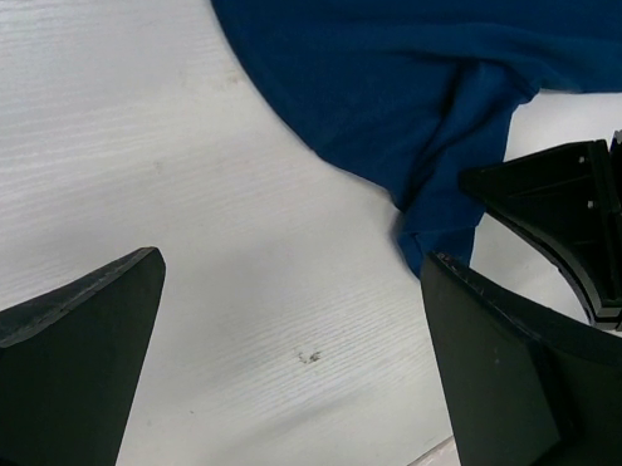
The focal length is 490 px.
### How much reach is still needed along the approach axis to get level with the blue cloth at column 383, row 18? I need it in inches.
about 7.6 inches

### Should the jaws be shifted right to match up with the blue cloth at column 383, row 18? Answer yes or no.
yes

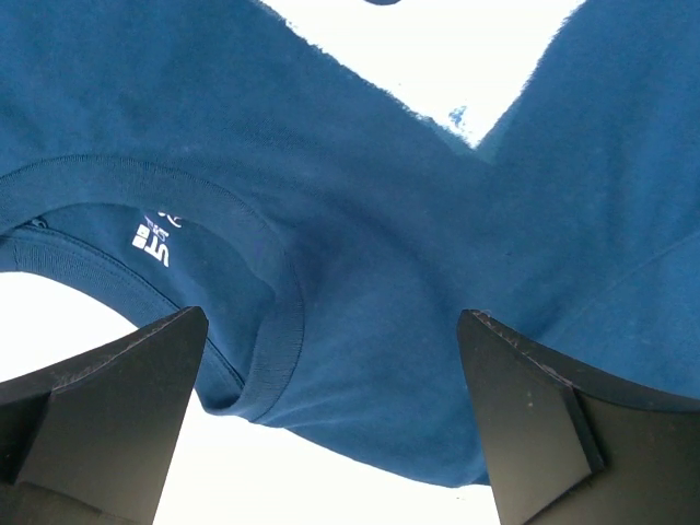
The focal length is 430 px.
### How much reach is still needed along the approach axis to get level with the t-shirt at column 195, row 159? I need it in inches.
about 2.4 inches

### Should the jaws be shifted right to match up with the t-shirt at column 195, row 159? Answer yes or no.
no

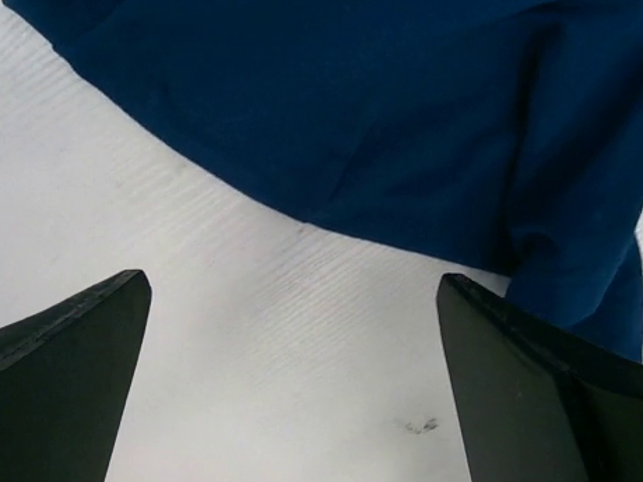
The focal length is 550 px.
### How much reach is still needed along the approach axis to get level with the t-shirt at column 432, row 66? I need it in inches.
about 4.3 inches

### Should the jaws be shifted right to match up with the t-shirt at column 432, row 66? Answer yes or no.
yes

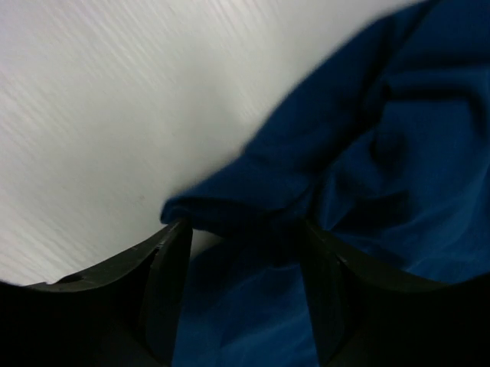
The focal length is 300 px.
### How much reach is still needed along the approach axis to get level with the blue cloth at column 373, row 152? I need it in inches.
about 1.5 inches

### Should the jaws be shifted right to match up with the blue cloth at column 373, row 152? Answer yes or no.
yes

